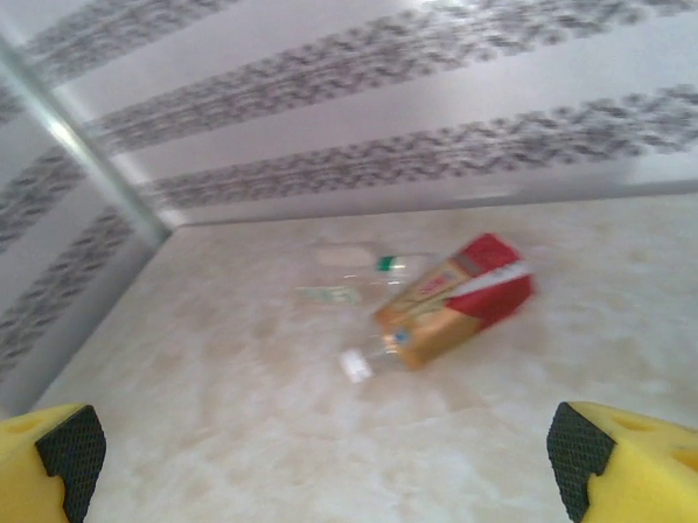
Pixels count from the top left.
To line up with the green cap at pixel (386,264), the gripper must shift right.
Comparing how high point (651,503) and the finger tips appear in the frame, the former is lower.
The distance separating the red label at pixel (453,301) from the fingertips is 32 cm.
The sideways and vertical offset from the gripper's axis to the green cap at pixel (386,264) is 7 cm to the right and 15 cm down.
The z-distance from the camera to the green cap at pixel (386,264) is 48 cm.
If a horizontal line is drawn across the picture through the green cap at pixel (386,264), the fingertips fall below it.
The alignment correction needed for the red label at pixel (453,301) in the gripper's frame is 11 cm to the right and 14 cm down.
